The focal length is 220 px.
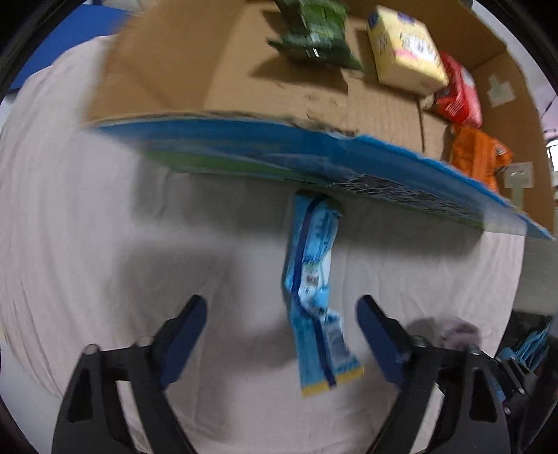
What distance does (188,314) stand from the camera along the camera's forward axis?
8.3 cm

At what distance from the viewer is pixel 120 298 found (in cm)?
13.0

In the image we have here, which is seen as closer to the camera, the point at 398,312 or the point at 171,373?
the point at 171,373

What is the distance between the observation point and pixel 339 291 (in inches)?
5.89

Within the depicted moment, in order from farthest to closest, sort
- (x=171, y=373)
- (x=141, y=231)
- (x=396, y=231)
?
(x=396, y=231), (x=141, y=231), (x=171, y=373)

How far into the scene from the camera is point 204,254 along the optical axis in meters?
0.138

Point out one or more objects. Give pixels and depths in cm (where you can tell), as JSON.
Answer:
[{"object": "green packet", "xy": [314, 31]}, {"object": "orange packet", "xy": [478, 155]}, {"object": "red pack", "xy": [458, 93]}, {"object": "yellow pack", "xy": [404, 48]}, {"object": "cardboard box", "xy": [243, 87], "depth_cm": 13.2}, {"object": "long blue snack packet", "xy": [315, 290], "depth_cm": 13.6}]

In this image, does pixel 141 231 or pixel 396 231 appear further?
pixel 396 231

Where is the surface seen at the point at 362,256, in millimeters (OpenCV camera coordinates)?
(61, 16, 151)

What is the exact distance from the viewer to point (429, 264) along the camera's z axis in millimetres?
159

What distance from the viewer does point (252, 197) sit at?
0.140m

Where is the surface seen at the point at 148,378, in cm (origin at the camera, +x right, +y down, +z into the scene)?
(-4.3, 4.6, 4.6)

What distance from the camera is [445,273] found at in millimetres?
163

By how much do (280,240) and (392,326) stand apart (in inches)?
3.56

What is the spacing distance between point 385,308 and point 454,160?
15.1 cm

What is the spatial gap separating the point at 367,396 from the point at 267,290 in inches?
6.41

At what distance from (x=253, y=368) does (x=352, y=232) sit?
0.432 feet

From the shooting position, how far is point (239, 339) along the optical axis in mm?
143
